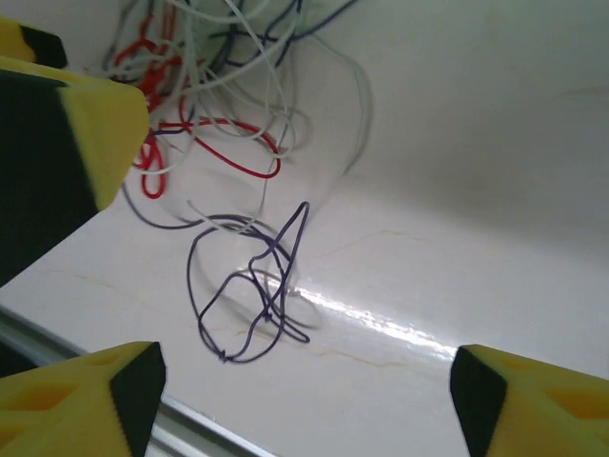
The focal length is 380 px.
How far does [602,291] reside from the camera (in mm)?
146

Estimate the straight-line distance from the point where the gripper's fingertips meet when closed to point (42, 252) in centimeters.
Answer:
7.5

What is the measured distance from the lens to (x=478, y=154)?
0.155 metres

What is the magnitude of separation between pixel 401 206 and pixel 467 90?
54 millimetres

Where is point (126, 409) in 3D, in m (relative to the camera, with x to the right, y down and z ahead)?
(-0.038, 0.039, 0.079)

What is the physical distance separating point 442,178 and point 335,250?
60 mm

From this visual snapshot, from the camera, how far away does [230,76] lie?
0.188 m

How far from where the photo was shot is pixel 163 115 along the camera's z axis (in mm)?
206

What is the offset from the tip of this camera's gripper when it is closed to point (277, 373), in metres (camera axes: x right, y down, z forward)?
(-0.015, 0.047, 0.113)

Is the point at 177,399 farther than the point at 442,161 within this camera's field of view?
Yes

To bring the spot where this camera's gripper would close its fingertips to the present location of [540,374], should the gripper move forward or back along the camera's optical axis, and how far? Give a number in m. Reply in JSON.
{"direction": "back", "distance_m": 0.019}

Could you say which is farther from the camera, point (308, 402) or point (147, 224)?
point (147, 224)

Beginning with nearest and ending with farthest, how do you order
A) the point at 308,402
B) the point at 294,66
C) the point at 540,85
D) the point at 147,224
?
the point at 540,85, the point at 294,66, the point at 308,402, the point at 147,224

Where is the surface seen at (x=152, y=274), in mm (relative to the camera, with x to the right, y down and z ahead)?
(-92, 28, 228)

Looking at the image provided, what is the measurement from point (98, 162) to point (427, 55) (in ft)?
0.435

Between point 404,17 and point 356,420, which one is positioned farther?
point 356,420

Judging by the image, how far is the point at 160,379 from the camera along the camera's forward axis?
9.7cm

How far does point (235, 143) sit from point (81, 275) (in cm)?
14.9

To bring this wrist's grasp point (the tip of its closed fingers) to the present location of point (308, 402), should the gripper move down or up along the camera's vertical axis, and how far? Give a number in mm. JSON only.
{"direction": "down", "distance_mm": 61}

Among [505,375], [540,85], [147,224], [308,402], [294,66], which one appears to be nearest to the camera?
[505,375]

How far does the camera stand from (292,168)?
0.185 meters

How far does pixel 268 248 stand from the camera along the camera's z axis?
19.6 cm

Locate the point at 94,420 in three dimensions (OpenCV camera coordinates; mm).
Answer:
(-38, 35, 68)

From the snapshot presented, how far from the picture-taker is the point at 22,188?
0.087 metres

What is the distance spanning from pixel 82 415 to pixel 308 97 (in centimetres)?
15.2

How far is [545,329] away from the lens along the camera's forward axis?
156 millimetres
